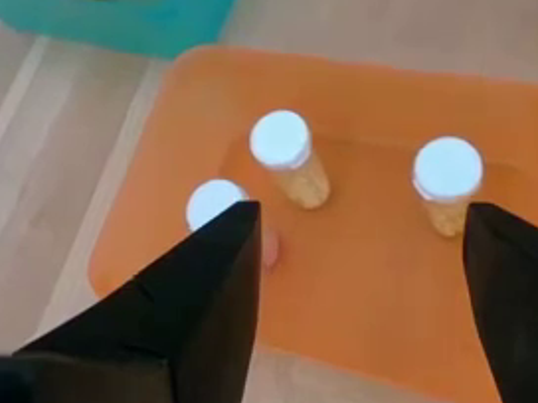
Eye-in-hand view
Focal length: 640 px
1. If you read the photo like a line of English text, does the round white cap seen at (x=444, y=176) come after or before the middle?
after
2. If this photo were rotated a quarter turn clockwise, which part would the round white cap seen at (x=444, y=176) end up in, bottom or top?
bottom
